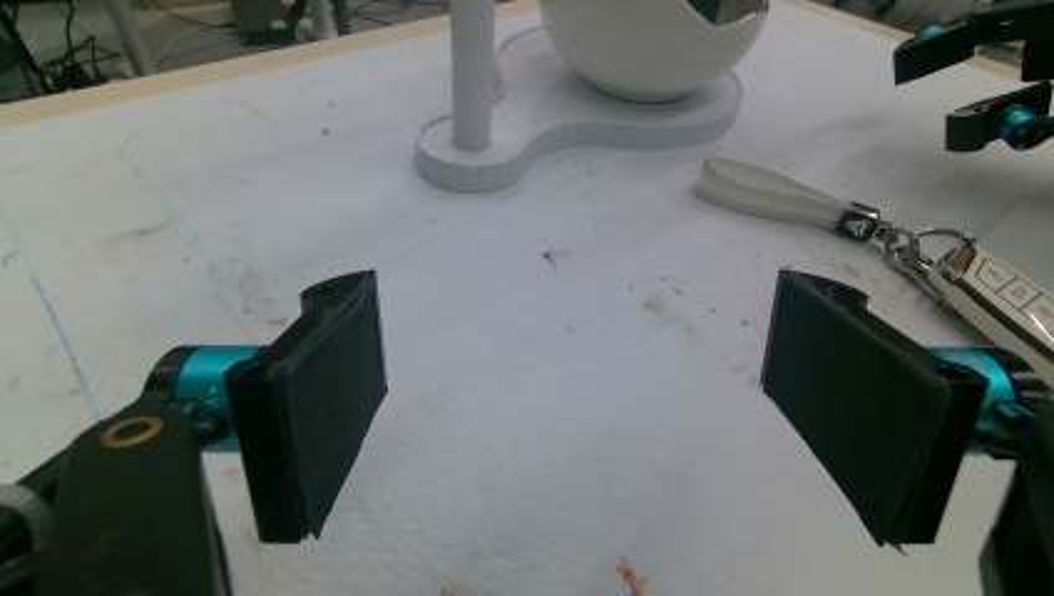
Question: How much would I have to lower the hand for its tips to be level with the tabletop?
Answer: 7.5 cm

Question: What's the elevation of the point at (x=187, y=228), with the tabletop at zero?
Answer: 0.0 cm

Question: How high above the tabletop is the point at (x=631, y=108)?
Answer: 1.5 cm

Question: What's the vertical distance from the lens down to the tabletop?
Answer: 16.0 cm

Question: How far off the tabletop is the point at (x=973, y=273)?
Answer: 2.1 cm

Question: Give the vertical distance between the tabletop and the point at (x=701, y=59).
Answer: 5.3 cm

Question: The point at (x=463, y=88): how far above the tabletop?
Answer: 4.5 cm

